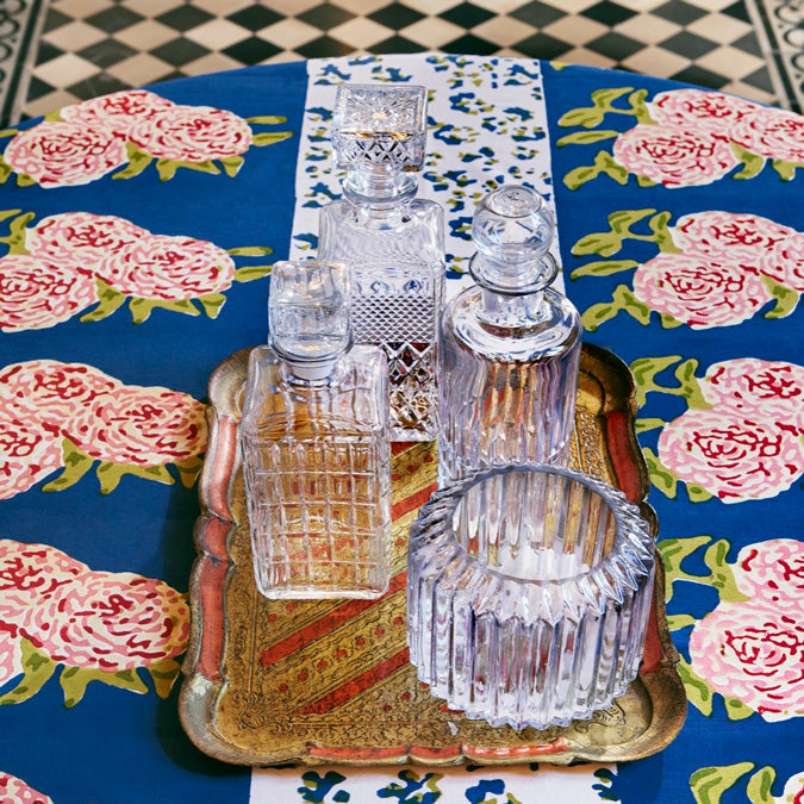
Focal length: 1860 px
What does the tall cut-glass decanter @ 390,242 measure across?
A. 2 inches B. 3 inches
B. 3 inches
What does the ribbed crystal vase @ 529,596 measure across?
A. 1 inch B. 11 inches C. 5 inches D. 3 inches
C. 5 inches
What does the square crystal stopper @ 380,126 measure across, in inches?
2 inches
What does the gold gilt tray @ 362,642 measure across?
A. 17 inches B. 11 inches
B. 11 inches
